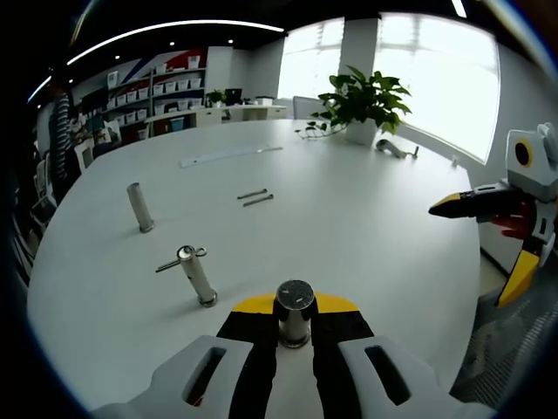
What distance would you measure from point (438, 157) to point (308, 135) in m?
1.216

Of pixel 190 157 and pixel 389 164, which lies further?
pixel 389 164

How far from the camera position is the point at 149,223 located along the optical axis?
0.641 feet

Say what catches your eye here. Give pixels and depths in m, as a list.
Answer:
- potted plant [362,105]: 0.639 m
- upright metal pin [296,312]: 0.087 m

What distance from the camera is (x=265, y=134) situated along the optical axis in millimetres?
680

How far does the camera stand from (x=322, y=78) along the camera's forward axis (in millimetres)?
2681

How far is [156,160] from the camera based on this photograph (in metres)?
0.413

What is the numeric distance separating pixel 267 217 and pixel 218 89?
5.481m

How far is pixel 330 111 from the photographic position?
2.204ft

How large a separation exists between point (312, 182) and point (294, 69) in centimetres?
406.1

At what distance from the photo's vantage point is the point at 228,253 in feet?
0.626

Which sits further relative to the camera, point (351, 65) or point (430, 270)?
point (351, 65)

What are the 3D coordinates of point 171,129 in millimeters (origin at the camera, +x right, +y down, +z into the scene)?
(-3082, -2150, 3629)

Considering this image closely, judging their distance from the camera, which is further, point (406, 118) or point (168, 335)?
point (406, 118)

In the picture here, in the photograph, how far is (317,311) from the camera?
0.085 metres

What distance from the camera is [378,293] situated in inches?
6.43

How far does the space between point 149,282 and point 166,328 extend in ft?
0.190

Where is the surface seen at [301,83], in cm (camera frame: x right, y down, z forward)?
(19.3, -265.8, 309.1)
